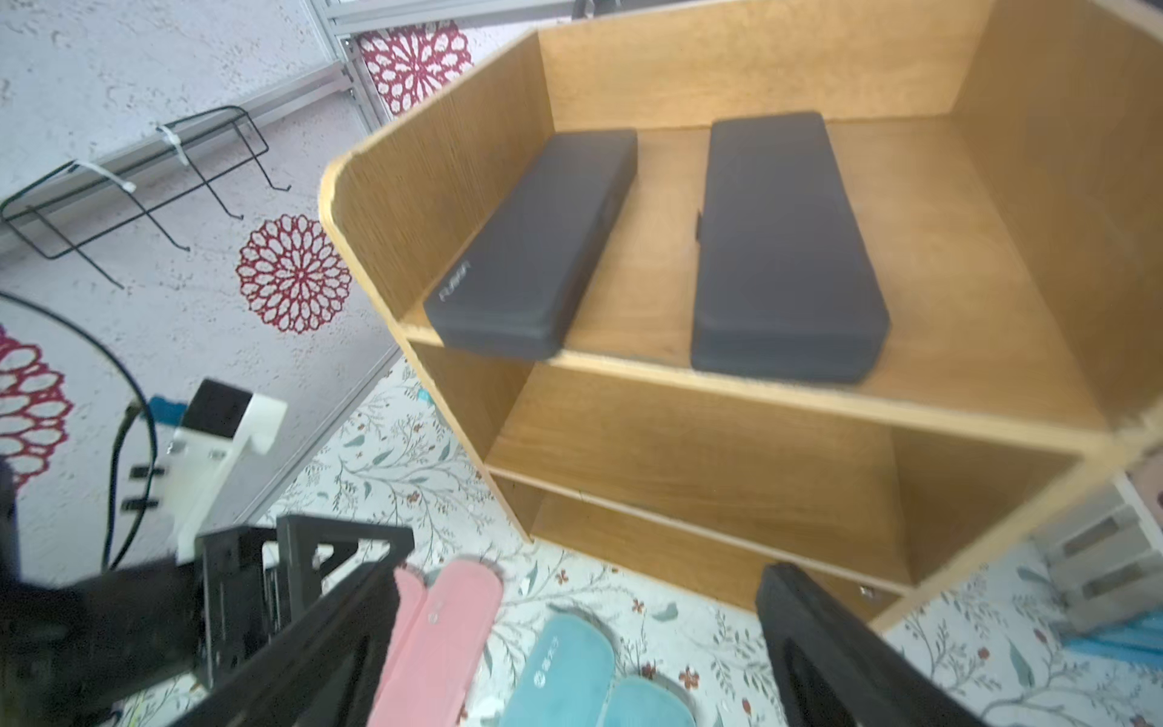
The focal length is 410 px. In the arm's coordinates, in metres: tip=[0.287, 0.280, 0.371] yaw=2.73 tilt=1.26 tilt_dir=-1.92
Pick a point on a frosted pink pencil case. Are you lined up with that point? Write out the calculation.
Frosted pink pencil case: pixel (430, 670)
Going straight down, the gripper lands at: (601, 636)
Gap right in the image: about -0.219 m
Gap up in the image: about 0.054 m (measured in the arm's xy plane; from this camera angle, the point appears below the landing spot)
Image right, in the arm's axes = (cos(yaw), sin(yaw)) = (cos(2.73), sin(2.73)) = (-0.916, 0.400)
Image up, in the arm's axes = (-sin(yaw), cos(yaw)) = (-0.400, -0.916)
Move = gap right * image right + gap up * image up = -0.219 * (-0.916, 0.400) + 0.054 * (-0.400, -0.916) = (0.179, -0.137) m
Goal = tip + move = (0.287, 0.280) + (0.179, -0.137) = (0.466, 0.143) m
Distance to move = sqrt(0.179^2 + (-0.137)^2) = 0.225 m
Lined up (within 0.02 m)? 0.225 >= 0.02, so no
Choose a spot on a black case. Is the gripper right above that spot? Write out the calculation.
Black case: pixel (789, 304)
Going straight down, the gripper lands at: (601, 636)
Gap right in the image: about 0.081 m
Gap up in the image: about 0.093 m
Image right, in the arm's axes = (cos(yaw), sin(yaw)) = (cos(2.73), sin(2.73)) = (-0.916, 0.400)
Image up, in the arm's axes = (-sin(yaw), cos(yaw)) = (-0.400, -0.916)
Move = gap right * image right + gap up * image up = 0.081 * (-0.916, 0.400) + 0.093 * (-0.400, -0.916) = (-0.111, -0.053) m
Goal = tip + move = (0.287, 0.280) + (-0.111, -0.053) = (0.176, 0.227) m
Distance to move = sqrt((-0.111)^2 + (-0.053)^2) = 0.123 m
Lined up (within 0.02 m)? 0.123 >= 0.02, so no
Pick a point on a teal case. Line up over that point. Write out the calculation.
Teal case: pixel (559, 695)
Going straight down, the gripper lands at: (601, 636)
Gap right in the image: about -0.085 m
Gap up in the image: about 0.033 m (measured in the arm's xy plane; from this camera angle, the point appears below the landing spot)
Image right, in the arm's axes = (cos(yaw), sin(yaw)) = (cos(2.73), sin(2.73)) = (-0.916, 0.400)
Image up, in the arm's axes = (-sin(yaw), cos(yaw)) = (-0.400, -0.916)
Move = gap right * image right + gap up * image up = -0.085 * (-0.916, 0.400) + 0.033 * (-0.400, -0.916) = (0.065, -0.064) m
Goal = tip + move = (0.287, 0.280) + (0.065, -0.064) = (0.352, 0.216) m
Distance to move = sqrt(0.065^2 + (-0.064)^2) = 0.091 m
Lined up to begin with (within 0.02 m)? 0.091 >= 0.02, so no
